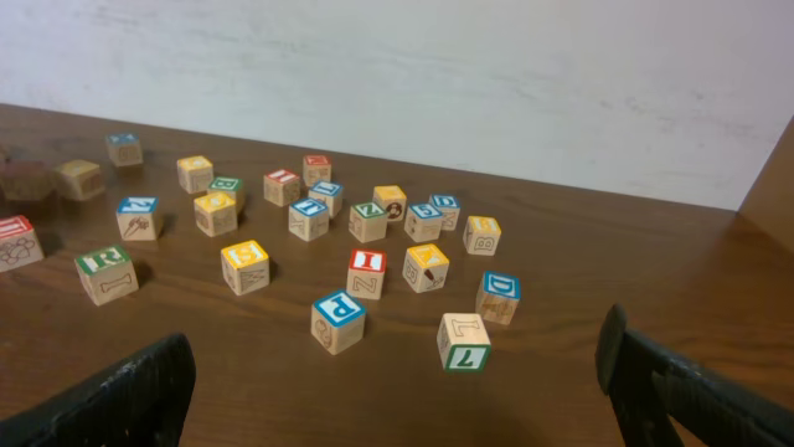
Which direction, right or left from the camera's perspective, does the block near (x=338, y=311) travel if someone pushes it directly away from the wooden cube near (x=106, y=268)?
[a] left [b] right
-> [b] right
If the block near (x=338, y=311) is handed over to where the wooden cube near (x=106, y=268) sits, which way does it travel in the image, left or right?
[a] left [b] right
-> [a] left
